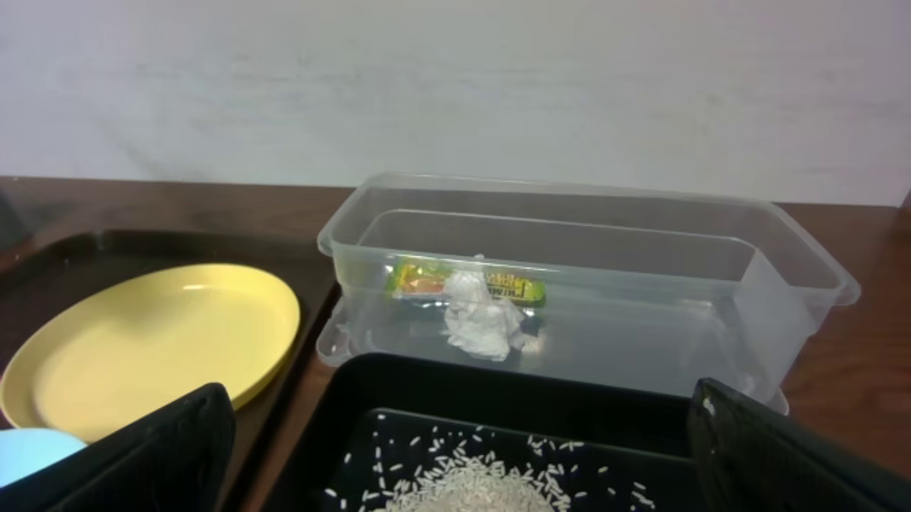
Q1. Find the depth of the black tray at pixel [424, 393].
a: 18 centimetres
b: 29 centimetres
A1. b

Q2. Please say whether the black tray at pixel [424, 393] lies to the right of the robot's hand.
a: No
b: Yes
A2. a

